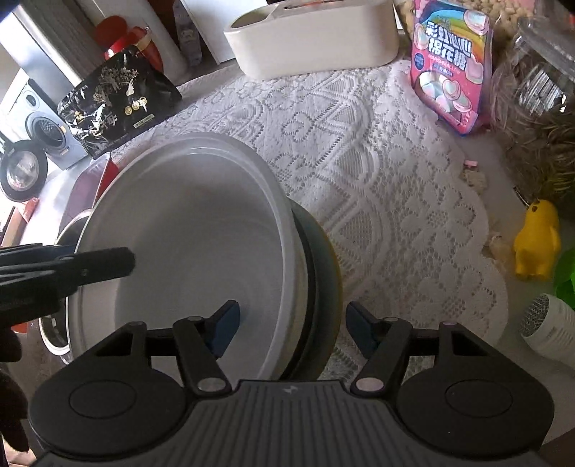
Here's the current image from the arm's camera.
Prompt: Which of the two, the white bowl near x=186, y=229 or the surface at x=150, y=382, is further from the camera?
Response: The white bowl near x=186, y=229.

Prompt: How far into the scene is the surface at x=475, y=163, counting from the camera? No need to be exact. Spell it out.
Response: Twenty centimetres.

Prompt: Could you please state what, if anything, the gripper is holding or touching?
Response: The gripper appears to be holding a large white bowl by its rim, together with a darker bowl nested against it.

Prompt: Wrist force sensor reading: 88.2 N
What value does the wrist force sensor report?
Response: The wrist force sensor reports 88.2 N.

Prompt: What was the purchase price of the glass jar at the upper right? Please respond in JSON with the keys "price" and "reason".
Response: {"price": null, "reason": "The price of the jar cannot be determined from a photo."}

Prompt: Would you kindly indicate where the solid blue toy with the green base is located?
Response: The toy with the green base is yellow rather than blue, and it is at the right side of the view.

